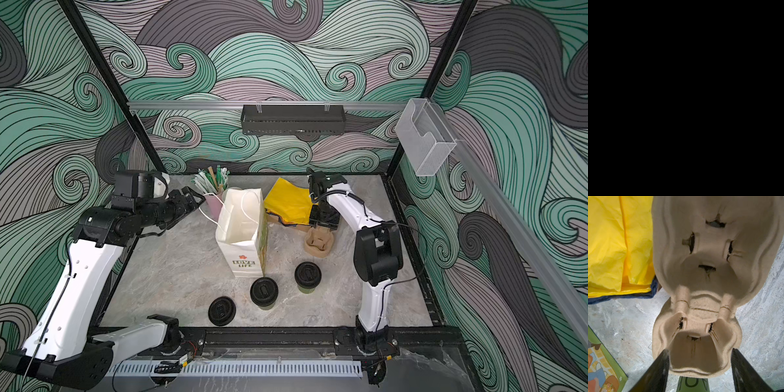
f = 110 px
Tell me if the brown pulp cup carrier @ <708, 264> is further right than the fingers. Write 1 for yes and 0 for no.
1
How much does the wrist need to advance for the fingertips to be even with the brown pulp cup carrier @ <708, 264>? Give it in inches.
2.8 inches
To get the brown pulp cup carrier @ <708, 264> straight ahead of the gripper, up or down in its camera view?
up
